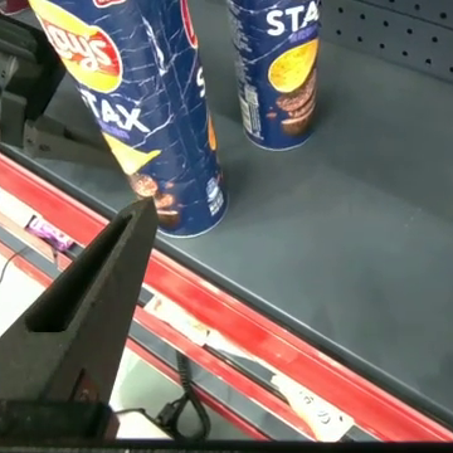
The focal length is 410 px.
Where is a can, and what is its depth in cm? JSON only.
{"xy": [125, 43], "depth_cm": 17.2}
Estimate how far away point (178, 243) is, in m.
0.315
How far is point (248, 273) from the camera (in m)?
0.299
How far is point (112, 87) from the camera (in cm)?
18.9
